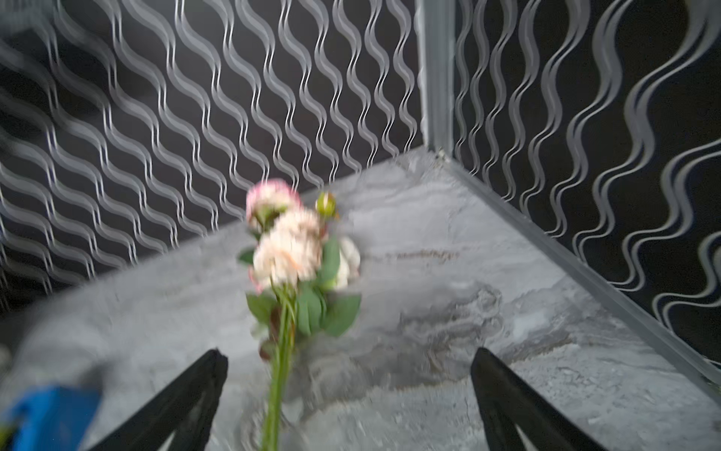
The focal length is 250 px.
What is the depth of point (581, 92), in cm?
22.8
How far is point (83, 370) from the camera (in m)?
0.317
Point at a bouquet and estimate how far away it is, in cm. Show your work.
Position in the image: (304, 264)
Opposite edges: (255, 317), (359, 305)
Apparent span = sqrt((359 - 255)^2 + (317 - 305)^2) = 105 px
Actual span: about 11.0 cm
Depth = focal length * actual span / apparent span = 250 * 11.0 / 105 = 26.2 cm
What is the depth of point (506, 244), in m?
0.287
